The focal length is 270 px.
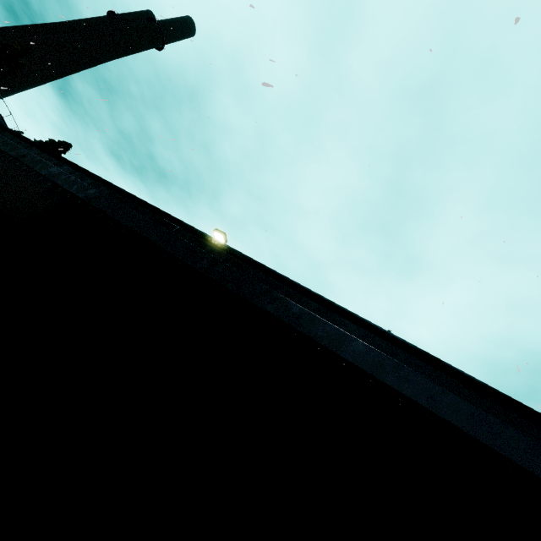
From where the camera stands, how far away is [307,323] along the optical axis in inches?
44.0

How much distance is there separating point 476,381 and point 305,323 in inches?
25.2

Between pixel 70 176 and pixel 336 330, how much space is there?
1950 mm

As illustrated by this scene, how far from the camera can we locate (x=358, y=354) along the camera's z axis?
1.03 meters

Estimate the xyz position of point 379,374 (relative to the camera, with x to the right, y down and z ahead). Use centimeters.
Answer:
(40, 38, 99)

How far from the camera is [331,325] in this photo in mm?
1109

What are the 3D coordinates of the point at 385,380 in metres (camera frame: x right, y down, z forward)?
(0.41, 0.40, 0.97)

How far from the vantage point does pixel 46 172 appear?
1.82m

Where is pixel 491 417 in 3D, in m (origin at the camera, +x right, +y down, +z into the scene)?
(0.74, 0.49, 0.90)

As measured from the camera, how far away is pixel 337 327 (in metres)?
1.10

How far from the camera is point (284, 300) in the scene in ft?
3.89

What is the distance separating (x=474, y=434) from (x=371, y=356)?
373mm

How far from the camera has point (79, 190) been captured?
1697 mm

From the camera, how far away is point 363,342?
41.9 inches

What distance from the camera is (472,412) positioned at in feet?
2.98
